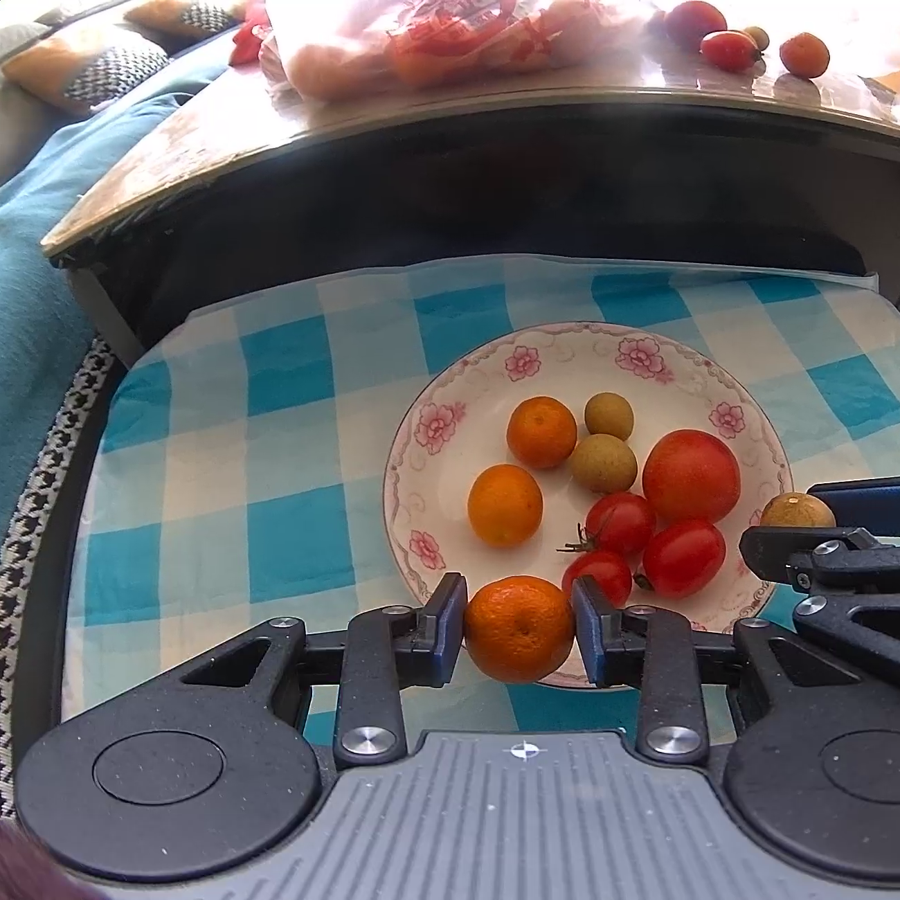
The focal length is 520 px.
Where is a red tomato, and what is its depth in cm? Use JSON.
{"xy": [681, 561], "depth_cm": 20.2}
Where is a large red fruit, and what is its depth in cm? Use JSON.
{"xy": [689, 476], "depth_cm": 21.1}
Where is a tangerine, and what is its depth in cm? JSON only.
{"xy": [519, 623], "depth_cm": 13.5}
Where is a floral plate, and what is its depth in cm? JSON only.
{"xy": [450, 435], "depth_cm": 25.5}
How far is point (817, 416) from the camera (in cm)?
27.2
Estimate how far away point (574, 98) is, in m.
0.20
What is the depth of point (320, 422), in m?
0.28
